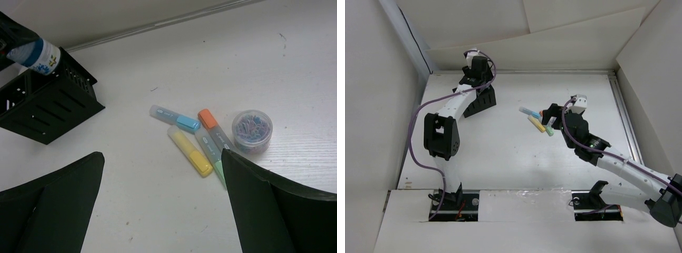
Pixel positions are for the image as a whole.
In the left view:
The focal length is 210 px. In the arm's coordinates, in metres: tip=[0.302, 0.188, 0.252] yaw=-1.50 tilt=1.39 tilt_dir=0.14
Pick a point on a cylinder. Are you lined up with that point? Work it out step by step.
Cylinder: at (34, 54)
Going straight down, the gripper lands at: (217, 203)
Error right in the picture ≈ -0.257 m
Error up in the picture ≈ 0.234 m
Picture right, in the arm's axes = (cos(yaw), sin(yaw)) = (cos(-1.50), sin(-1.50)) = (0.071, -0.997)
Picture up, in the arm's axes = (-sin(yaw), cos(yaw)) = (0.997, 0.071)
Move = error right · picture right + error up · picture up = -0.257 · (0.071, -0.997) + 0.234 · (0.997, 0.071) = (0.215, 0.273) m
New position = tip + move = (0.302, 0.188) + (0.215, 0.273) = (0.517, 0.461) m
Distance to move = √(0.215² + 0.273²) = 0.347 m
Lined up (within 0.02 m)? 0.347 ≥ 0.02, so no
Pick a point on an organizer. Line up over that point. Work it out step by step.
Organizer: at (50, 108)
Going straight down, the gripper lands at: (217, 203)
Error right in the picture ≈ -0.320 m
Error up in the picture ≈ 0.199 m
Picture right, in the arm's axes = (cos(yaw), sin(yaw)) = (cos(-1.50), sin(-1.50)) = (0.071, -0.997)
Picture up, in the arm's axes = (-sin(yaw), cos(yaw)) = (0.997, 0.071)
Move = error right · picture right + error up · picture up = -0.320 · (0.071, -0.997) + 0.199 · (0.997, 0.071) = (0.176, 0.333) m
New position = tip + move = (0.302, 0.188) + (0.176, 0.333) = (0.478, 0.521) m
Distance to move = √(0.176² + 0.333²) = 0.377 m
Lined up already (within 0.02 m)? 0.377 ≥ 0.02, so no
